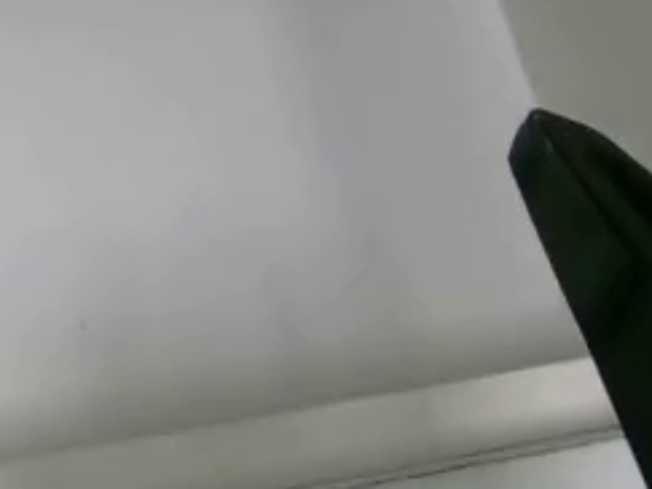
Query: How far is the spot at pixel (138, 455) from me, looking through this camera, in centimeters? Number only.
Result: 23.1
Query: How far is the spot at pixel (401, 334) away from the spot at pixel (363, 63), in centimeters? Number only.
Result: 12.5
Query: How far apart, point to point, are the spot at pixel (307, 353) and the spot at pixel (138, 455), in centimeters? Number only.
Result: 15.2
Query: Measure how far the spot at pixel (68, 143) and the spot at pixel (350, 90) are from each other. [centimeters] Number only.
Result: 13.1
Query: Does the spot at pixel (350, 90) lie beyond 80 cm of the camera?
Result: No.
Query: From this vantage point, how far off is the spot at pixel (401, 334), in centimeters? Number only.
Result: 38.9
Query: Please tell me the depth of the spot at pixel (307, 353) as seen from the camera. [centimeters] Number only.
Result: 37.7
